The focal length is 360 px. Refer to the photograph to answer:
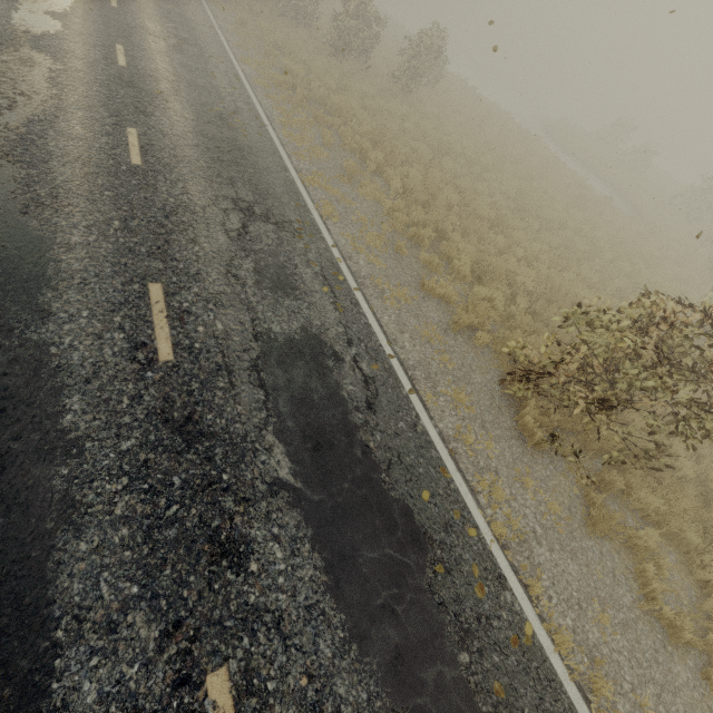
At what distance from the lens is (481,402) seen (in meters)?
6.86

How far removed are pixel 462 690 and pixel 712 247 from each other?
28.9 metres

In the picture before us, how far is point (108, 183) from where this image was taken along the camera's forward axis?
6605 millimetres

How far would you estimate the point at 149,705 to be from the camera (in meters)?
2.93

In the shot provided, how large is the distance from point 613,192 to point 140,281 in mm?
28993

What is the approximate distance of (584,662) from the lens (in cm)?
457

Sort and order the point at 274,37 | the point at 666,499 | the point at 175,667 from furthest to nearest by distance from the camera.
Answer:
the point at 274,37
the point at 666,499
the point at 175,667

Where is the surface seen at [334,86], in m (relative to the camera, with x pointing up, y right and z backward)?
(11.50, -0.93, -15.18)

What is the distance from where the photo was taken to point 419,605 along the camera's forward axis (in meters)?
4.11

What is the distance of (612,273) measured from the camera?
43.2 ft

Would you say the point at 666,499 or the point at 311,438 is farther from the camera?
the point at 666,499

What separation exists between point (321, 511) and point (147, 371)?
113 inches

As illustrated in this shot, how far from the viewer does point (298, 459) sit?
464 centimetres

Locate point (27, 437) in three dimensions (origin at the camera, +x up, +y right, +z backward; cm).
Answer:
(-86, -349, -378)

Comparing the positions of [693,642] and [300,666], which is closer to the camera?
[300,666]

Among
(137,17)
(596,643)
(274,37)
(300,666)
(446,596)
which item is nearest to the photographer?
(300,666)

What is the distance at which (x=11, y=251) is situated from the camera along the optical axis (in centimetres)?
509

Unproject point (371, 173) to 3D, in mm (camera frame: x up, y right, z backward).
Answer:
(6008, 493, -11688)

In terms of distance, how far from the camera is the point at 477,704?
12.3 ft

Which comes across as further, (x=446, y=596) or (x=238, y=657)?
(x=446, y=596)

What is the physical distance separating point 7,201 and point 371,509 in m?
7.27

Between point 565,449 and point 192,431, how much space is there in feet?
21.6
